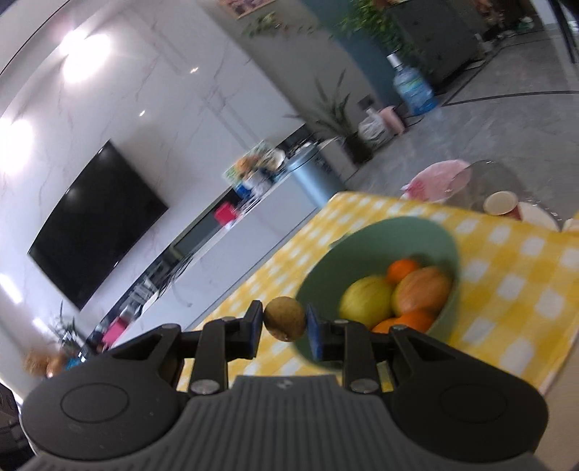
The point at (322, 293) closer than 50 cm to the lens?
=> Yes
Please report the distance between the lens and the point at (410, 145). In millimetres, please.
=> Approx. 1646 mm
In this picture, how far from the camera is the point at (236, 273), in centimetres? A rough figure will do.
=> Approx. 183 cm
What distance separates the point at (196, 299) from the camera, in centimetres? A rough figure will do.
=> Approx. 179 cm
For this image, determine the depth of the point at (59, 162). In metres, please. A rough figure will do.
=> Approx. 1.49 m
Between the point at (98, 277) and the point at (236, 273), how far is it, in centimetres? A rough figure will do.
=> Approx. 111 cm
